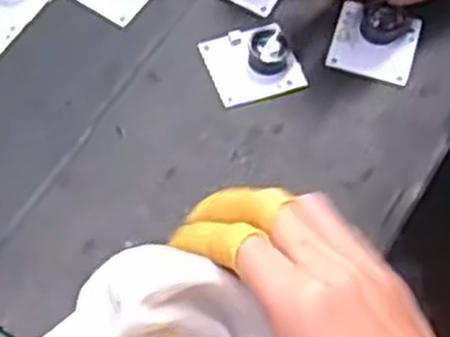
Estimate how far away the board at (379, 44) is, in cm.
46.2
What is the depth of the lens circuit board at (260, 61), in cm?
45.8
